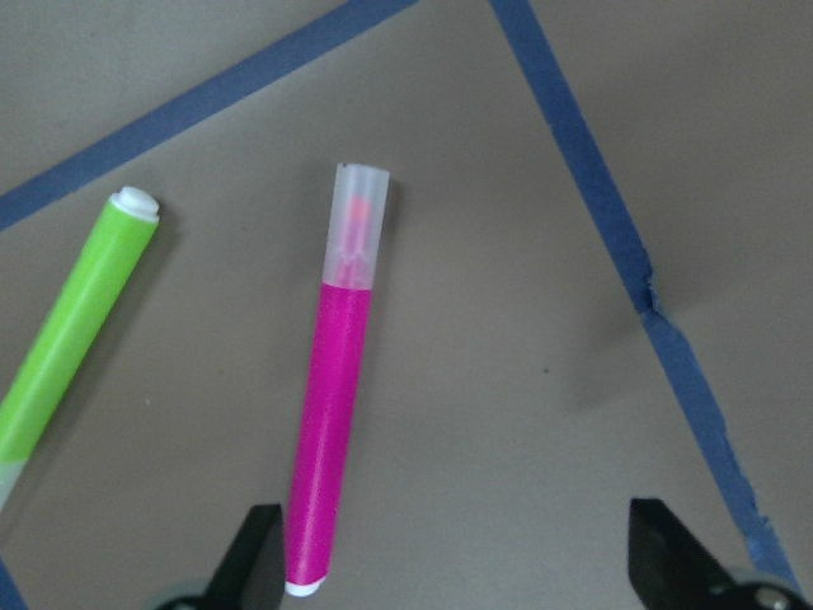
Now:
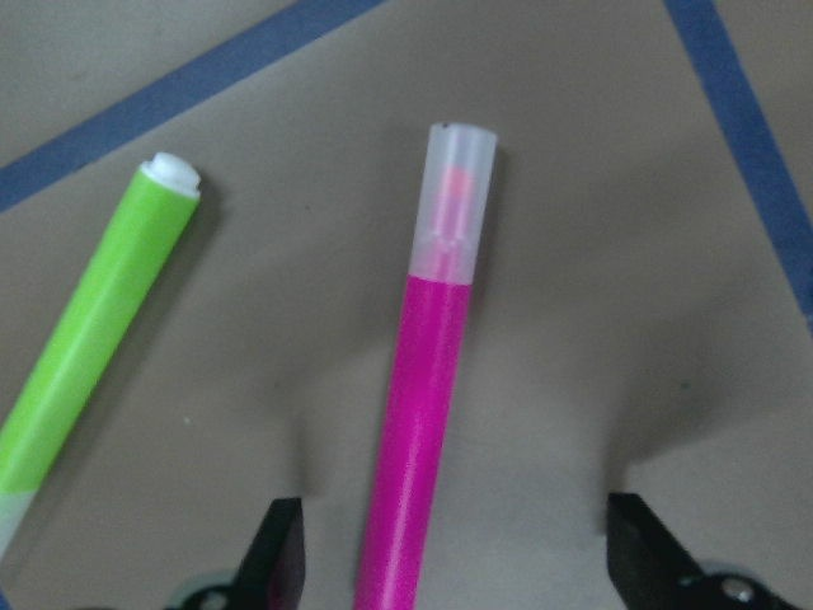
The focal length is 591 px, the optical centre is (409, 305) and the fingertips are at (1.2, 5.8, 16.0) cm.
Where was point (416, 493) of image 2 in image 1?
[328, 460]
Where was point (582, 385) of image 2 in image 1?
[464, 371]
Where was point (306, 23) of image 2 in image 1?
[242, 82]
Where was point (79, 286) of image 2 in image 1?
[61, 295]
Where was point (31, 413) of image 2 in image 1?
[23, 394]
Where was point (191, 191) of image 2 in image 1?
[151, 217]
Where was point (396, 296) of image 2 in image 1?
[314, 298]
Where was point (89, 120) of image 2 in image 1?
[70, 158]
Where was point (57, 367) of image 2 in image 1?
[44, 359]
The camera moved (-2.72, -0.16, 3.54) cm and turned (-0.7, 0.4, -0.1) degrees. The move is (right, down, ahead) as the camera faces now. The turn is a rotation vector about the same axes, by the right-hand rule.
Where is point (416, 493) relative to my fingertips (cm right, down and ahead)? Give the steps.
Match in image 1: (328, 460)
Lens distortion: small
Corrected for the turn = (328, 460) rotated by (0.7, -0.4, 0.1) degrees = (324, 452)
Disparity in x = 324 − 416 = -92 px
Pixels from centre = 324 − 409 = -85 px
Depth = (focal length × move right − pixels from centre × move ahead) / disparity = (591 × (-2.72) − (-85) × 3.54) / (-92) = (-1607.52 − (-300.9)) / (-92) = -1306.62 / (-92) = 14.2 cm
Right of the camera = (x − centre x) × depth / focal length = (416 − 409) × 14.2 / 591 = 0.2 cm
Down from the camera = (y − centre y) × depth / focal length = (493 − 305) × 14.2 / 591 = 4.5 cm
From the fingertips = (right, down, depth) − fingertips = (0.2, 4.5, 14.2) − (1.2, 5.8, 16.0) = (-1.0, -1.3, -1.8) cm
Is that point where the fingertips would close? maybe
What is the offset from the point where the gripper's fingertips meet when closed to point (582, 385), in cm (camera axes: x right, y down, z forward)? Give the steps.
Match in image 1: (464, 371)
Lens distortion: small
Corrected for the turn = (464, 371) rotated by (0.7, -0.4, 0.1) degrees = (460, 364)
Disparity in x = 460 − 582 = -122 px
Pixels from centre = 460 − 409 = 51 px
Depth = (focal length × move right − pixels from centre × move ahead) / disparity = (591 × (-2.72) − 51 × 3.54) / (-122) = (-1607.52 − 180.54) / (-122) = -1788.06 / (-122) = 14.7 cm
Right of the camera = (x − centre x) × depth / focal length = (582 − 409) × 14.7 / 591 = 4.3 cm
Down from the camera = (y − centre y) × depth / focal length = (385 − 305) × 14.7 / 591 = 2.0 cm
From the fingertips = (right, down, depth) − fingertips = (4.3, 2.0, 14.7) − (1.2, 5.8, 16.0) = (3.1, -3.8, -1.3) cm
Is that point where the fingertips would close? no
